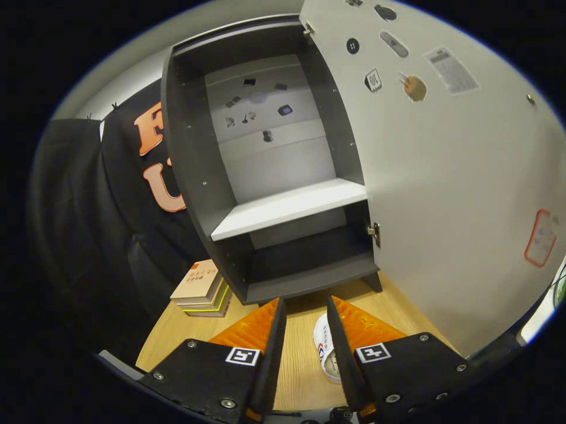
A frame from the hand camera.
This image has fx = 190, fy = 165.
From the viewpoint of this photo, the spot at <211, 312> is 469 mm away.
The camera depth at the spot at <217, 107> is 530 mm.
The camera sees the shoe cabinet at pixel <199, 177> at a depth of 380 mm.
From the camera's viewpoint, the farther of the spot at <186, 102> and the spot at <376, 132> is the spot at <186, 102>.
